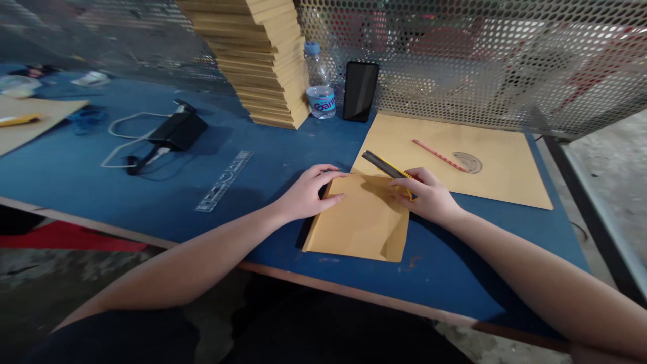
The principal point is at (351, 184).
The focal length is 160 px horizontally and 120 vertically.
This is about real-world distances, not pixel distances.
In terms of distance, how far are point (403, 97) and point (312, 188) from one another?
0.462 metres

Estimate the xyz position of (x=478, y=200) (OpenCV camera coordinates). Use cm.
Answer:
(26.4, 4.5, 33.6)

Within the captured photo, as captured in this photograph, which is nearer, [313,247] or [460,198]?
[313,247]

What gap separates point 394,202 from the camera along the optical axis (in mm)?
333

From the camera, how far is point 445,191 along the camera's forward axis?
0.269 metres

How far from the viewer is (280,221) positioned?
0.261m

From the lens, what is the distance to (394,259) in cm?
27.1

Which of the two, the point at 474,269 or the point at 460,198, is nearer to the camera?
the point at 474,269

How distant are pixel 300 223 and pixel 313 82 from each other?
0.486m

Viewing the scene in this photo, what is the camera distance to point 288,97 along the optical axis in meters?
0.387

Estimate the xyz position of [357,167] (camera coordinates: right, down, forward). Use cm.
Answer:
(1.3, -5.3, 38.4)

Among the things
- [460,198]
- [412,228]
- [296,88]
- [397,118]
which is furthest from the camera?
[397,118]

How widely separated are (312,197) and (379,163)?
0.145 meters

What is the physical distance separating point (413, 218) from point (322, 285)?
0.218 metres

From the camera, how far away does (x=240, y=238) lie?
247mm

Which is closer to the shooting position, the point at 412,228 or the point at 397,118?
the point at 412,228

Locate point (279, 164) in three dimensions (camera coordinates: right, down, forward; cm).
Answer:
(-17.5, -6.3, 39.4)

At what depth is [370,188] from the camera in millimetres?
352

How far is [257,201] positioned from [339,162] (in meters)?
0.213

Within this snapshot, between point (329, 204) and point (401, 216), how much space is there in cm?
14.7

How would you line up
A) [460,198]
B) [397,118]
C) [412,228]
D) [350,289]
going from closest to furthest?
1. [350,289]
2. [412,228]
3. [460,198]
4. [397,118]

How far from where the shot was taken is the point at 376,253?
275 mm

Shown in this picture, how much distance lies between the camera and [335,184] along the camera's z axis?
0.357 m
